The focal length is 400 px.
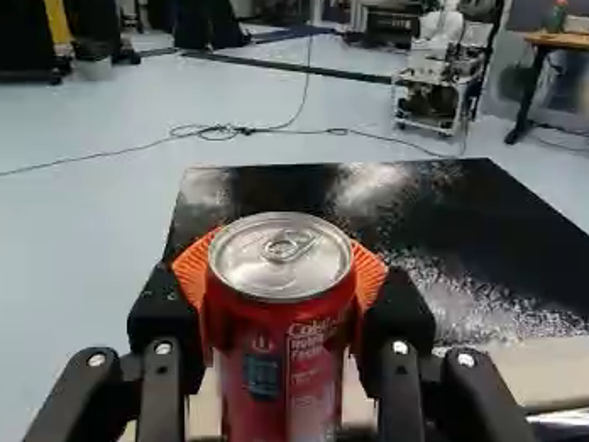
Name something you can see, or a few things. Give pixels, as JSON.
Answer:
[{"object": "red aluminium drink can", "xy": [286, 393]}]

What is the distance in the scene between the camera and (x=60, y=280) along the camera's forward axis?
4.925 feet

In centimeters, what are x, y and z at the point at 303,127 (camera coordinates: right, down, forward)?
(7.4, -69.6, 296.8)

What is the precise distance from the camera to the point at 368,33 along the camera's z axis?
5899 mm

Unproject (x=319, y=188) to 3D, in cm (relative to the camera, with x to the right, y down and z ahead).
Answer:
(3.3, -4.4, 53.6)

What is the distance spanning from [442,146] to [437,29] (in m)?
0.78

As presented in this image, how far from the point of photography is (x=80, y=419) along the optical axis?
0.358ft

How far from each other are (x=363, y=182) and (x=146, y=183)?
1.83 metres

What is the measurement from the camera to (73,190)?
205.9cm

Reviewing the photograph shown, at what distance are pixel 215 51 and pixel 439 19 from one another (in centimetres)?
360.2

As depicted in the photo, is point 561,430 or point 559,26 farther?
point 559,26

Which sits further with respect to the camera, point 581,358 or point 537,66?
point 537,66

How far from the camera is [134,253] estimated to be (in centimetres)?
165.3

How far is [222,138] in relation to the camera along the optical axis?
2.76 metres

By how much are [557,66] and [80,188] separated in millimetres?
3415

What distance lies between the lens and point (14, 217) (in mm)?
1828

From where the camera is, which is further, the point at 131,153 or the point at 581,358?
the point at 131,153

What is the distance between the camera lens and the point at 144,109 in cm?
318.9
